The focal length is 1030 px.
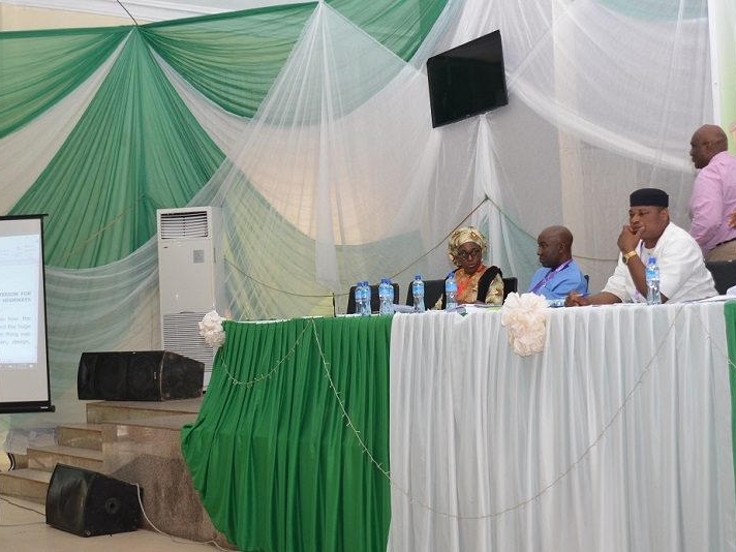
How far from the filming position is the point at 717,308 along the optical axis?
2.89 m

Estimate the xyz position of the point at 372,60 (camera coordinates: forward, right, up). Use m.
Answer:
(6.90, 0.03, 1.44)

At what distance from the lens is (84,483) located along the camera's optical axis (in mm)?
5934

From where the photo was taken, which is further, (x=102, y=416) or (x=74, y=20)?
(x=74, y=20)

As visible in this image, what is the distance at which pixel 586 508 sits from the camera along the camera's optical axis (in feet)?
10.4

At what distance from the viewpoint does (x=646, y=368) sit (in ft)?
10.00

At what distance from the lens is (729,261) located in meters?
4.44

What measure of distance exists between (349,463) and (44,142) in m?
5.09

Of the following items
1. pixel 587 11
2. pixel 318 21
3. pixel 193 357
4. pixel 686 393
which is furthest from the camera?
pixel 193 357

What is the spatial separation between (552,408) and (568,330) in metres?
0.26

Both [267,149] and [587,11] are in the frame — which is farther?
[267,149]

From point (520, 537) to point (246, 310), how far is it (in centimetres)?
492

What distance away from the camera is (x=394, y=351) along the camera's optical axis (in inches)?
157

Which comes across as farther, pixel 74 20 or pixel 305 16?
pixel 74 20

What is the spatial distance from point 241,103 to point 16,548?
366 cm

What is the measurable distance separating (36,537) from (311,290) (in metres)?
2.54

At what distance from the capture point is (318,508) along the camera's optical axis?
4298 millimetres

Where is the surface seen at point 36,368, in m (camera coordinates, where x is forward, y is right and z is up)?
(7.86, -2.51, -0.70)

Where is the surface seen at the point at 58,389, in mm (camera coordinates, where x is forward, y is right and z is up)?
(8343, -2488, -910)

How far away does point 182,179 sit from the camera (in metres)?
8.56

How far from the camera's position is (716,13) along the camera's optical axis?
4.99m

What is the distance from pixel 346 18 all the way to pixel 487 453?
420 cm

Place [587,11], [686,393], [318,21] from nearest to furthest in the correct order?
[686,393] < [587,11] < [318,21]
